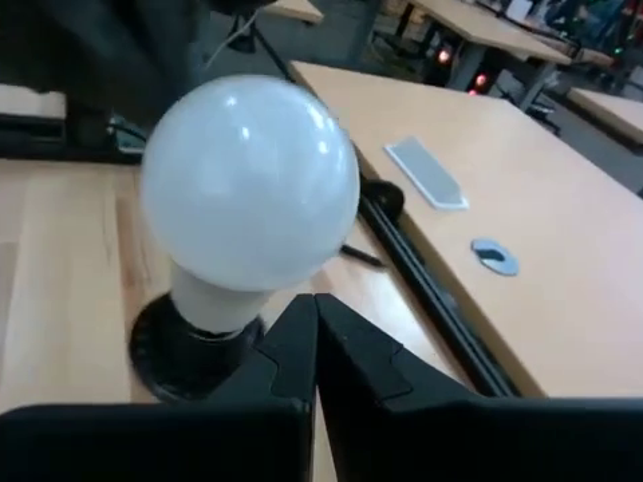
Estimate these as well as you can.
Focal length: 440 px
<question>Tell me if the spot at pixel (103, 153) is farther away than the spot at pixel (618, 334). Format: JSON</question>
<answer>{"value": false}</answer>
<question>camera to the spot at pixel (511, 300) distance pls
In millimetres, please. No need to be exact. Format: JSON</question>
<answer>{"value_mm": 588}</answer>
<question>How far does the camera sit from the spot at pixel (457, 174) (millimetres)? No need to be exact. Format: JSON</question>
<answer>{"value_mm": 823}</answer>
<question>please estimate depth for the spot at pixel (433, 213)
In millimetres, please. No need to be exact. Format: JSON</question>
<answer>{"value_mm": 686}</answer>
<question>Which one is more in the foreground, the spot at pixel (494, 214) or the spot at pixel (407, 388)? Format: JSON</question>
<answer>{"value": "spot at pixel (407, 388)"}</answer>
